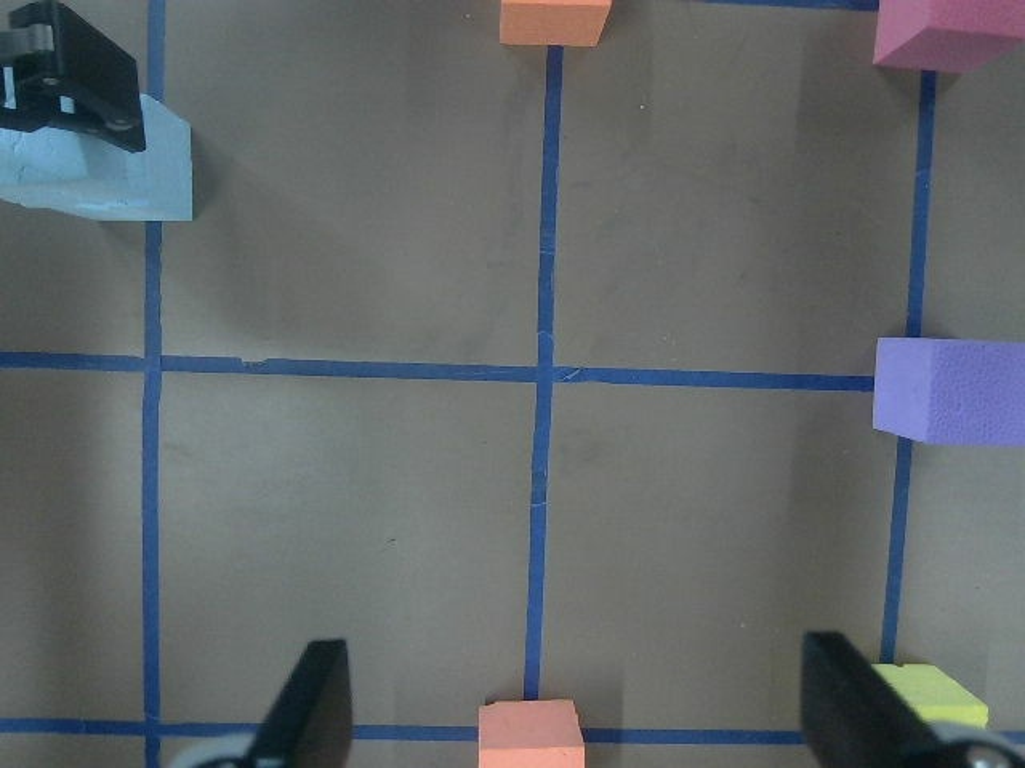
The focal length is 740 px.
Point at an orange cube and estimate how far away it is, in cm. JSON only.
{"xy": [524, 735], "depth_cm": 44.5}
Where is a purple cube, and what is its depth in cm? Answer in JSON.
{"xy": [945, 391], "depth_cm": 41.8}
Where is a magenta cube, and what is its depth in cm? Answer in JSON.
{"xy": [948, 36], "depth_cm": 41.5}
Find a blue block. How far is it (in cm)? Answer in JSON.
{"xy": [76, 175], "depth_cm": 34.2}
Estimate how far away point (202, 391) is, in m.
0.467
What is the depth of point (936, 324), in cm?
47.9
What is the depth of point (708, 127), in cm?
46.4
